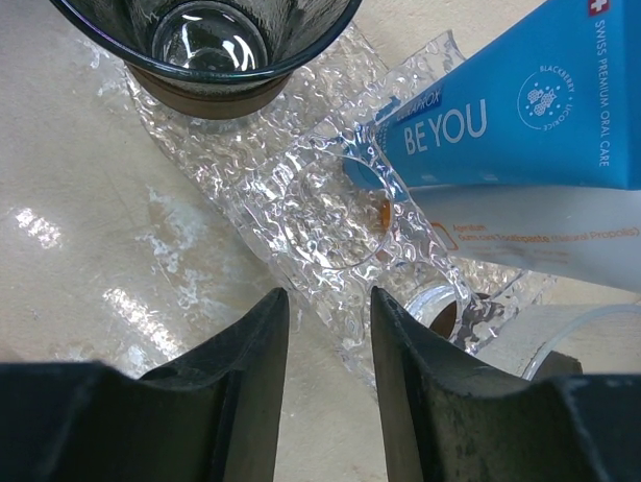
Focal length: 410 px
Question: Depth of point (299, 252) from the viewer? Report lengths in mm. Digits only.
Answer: 137

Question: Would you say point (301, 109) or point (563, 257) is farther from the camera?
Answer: point (301, 109)

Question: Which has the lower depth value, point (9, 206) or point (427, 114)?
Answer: point (427, 114)

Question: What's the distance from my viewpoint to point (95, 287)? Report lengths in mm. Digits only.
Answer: 196

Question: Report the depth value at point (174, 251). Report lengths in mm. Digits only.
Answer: 203

